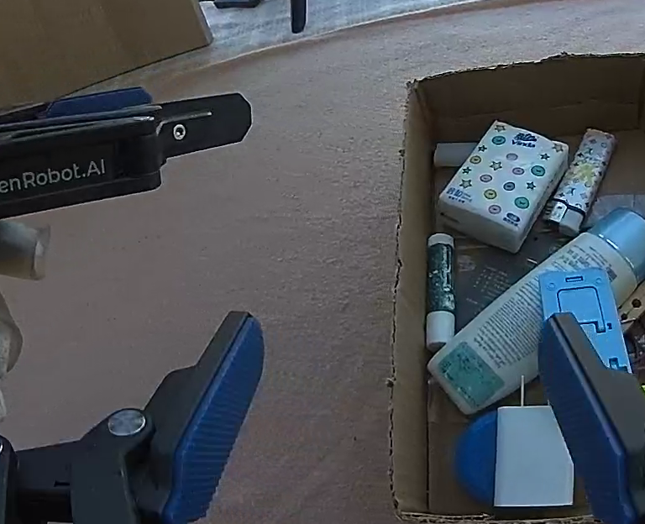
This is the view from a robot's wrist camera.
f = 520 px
Seen from the camera, point (223, 60) lies further off than the blue cap @ (634, 243) by about twenty-eight centimetres.
The patterned lighter @ (581, 180) appears at a camera distance of twenty-nine centimetres.
From where the picture was taken, the white-and-blue block @ (514, 457) is about twenty centimetres away.
Given the peach cloth @ (312, 209) and the green tube @ (440, 289), the farther one from the lens is the peach cloth.
Of the two, the blue folding stand @ (581, 297) and the starred tissue pack @ (501, 184), the farther is the starred tissue pack.
Out of point (407, 41) and point (365, 351), the one further from the camera is point (407, 41).
